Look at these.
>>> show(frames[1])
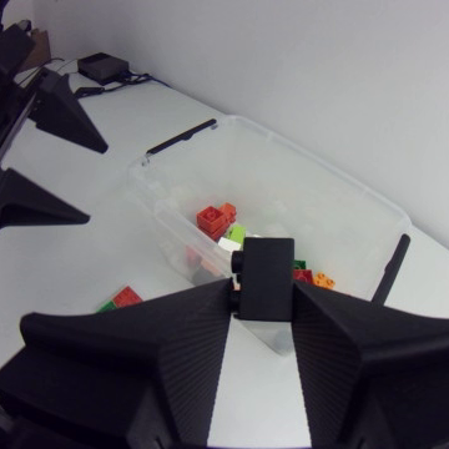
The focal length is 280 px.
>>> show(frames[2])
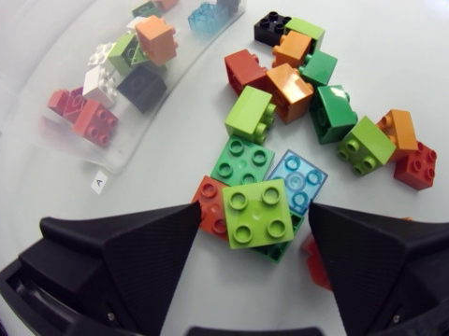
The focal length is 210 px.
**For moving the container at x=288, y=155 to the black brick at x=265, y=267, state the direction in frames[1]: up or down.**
down

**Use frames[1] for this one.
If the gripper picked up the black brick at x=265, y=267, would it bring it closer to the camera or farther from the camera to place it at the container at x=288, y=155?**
farther

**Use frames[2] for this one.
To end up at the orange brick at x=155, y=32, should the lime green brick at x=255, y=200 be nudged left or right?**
left

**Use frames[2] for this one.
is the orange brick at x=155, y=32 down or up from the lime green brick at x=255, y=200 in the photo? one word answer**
up

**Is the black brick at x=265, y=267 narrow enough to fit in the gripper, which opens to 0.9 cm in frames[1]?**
no

